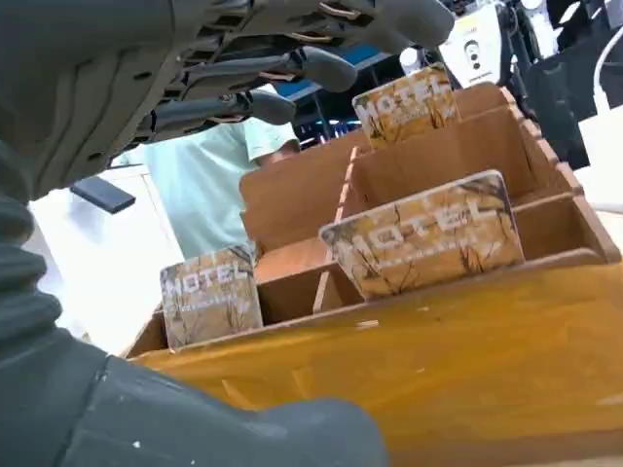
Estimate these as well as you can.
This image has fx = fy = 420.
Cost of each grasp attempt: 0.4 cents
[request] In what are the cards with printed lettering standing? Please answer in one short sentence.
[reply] The cards are standing in the compartments of a brown organiser.
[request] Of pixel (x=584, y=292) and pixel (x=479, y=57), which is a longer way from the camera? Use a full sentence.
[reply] When pixel (x=584, y=292) and pixel (x=479, y=57) are compared by camera distance, the farther is pixel (x=479, y=57).
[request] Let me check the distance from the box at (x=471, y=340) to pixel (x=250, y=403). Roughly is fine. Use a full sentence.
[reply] Taking depth into account, the box at (x=471, y=340) and pixel (x=250, y=403) are 0.09 m apart.
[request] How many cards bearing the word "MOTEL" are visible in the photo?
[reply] Three cards
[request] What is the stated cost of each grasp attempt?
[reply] 0.4 cents
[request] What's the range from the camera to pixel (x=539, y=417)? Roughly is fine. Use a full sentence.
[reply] The estimated depth of pixel (x=539, y=417) from the camera is 0.13 m.
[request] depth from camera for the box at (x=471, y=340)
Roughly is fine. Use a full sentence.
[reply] The distance from the camera to the box at (x=471, y=340) is 0.13 m.
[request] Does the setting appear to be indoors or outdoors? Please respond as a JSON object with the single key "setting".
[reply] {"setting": "indoors"}
